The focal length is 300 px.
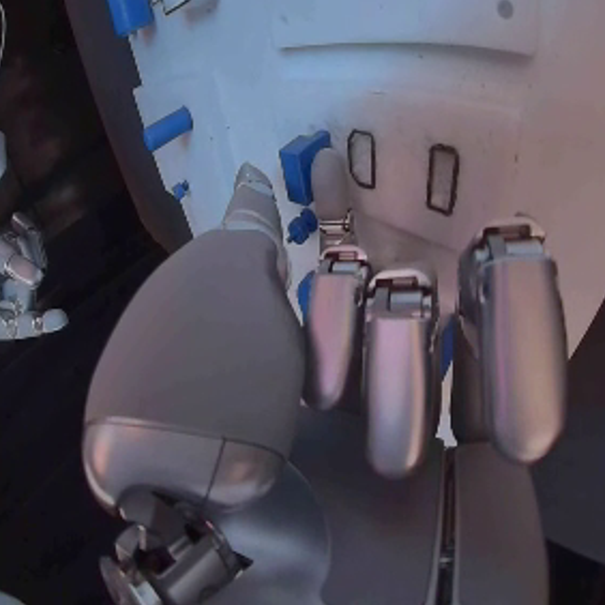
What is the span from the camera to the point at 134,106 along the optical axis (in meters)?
0.31

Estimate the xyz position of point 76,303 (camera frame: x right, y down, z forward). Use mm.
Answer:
(-843, 37, 898)

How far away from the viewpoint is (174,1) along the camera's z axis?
0.396ft

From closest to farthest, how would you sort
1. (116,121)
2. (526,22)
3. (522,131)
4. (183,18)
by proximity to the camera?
(526,22) → (522,131) → (183,18) → (116,121)

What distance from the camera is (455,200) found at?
103 mm

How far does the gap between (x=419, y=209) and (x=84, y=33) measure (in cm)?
59.0

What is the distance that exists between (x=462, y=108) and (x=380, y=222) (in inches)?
2.43

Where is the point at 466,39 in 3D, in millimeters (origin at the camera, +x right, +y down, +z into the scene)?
(53, -63, 67)

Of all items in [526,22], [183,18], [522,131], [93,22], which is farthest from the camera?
[93,22]

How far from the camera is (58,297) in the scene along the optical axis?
0.88 meters

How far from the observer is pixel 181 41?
17.1cm

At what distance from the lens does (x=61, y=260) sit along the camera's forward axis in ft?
2.77

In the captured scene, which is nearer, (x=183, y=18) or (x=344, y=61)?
(x=344, y=61)

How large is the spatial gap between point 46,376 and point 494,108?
1126 millimetres

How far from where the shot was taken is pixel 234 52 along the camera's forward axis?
0.472 feet

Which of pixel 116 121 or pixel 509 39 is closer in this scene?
pixel 509 39

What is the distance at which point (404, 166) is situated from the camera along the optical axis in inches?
4.35

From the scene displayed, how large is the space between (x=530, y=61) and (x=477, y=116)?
0.03m

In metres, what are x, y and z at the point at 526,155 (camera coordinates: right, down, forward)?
(0.080, -0.038, 0.079)

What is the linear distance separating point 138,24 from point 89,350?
2.884ft

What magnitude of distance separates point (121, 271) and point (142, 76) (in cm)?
91.6

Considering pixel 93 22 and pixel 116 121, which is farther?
pixel 116 121

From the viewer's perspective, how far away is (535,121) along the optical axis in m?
0.07
